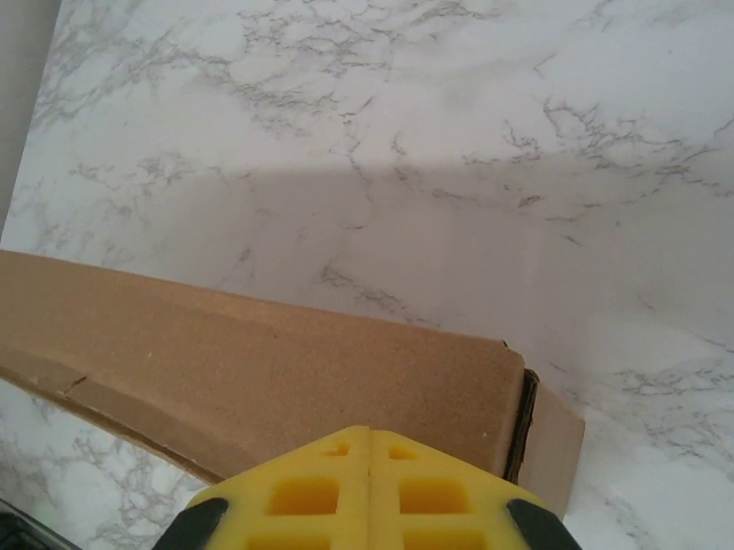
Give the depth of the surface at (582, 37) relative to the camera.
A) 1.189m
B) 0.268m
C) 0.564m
B
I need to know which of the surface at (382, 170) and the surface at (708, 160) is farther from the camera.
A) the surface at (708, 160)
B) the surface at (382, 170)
B
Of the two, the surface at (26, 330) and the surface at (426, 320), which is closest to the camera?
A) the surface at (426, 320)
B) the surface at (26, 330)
B
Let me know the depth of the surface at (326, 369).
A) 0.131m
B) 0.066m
A
